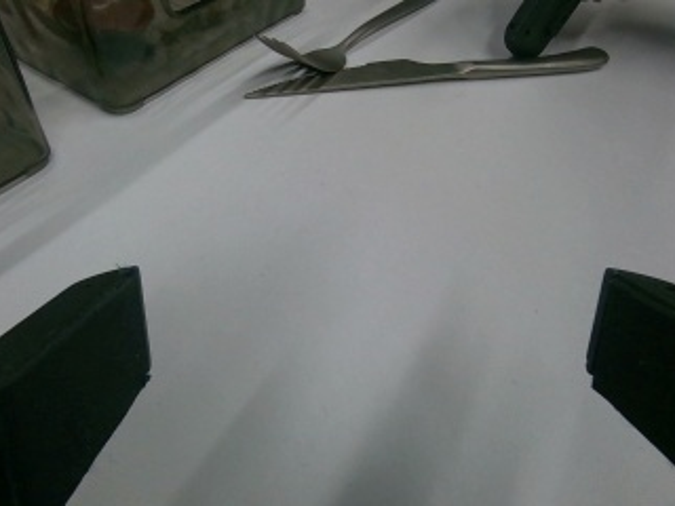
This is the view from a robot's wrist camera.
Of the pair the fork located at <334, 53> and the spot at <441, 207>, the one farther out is the fork located at <334, 53>.
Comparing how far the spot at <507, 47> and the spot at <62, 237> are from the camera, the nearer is the spot at <62, 237>.
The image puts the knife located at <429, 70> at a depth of 26 cm.
